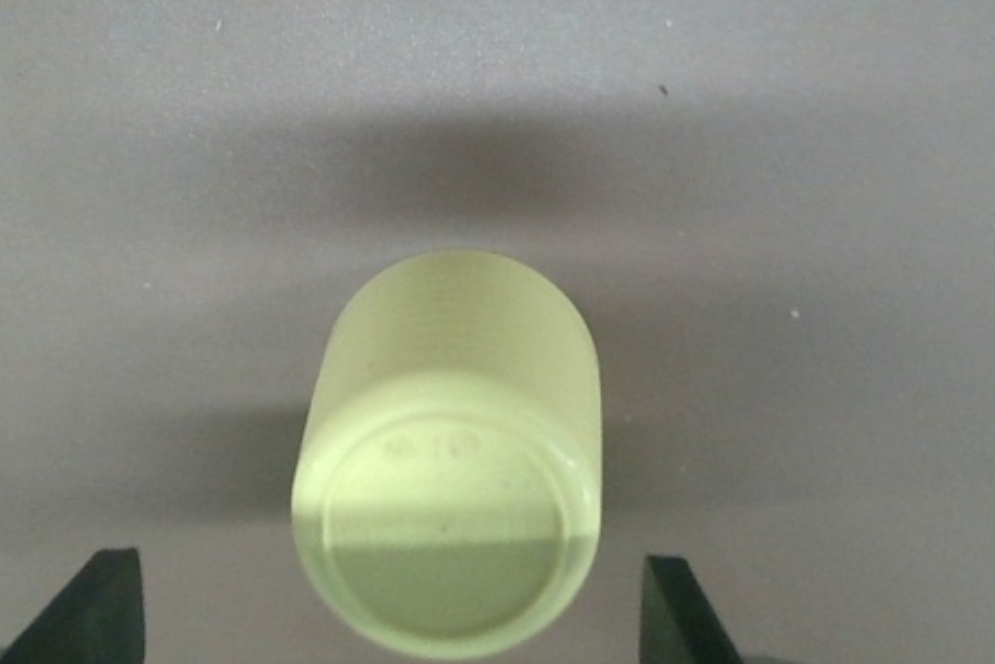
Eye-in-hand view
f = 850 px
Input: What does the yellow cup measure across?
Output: It measures about 52 mm.
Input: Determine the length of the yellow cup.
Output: 89 mm.
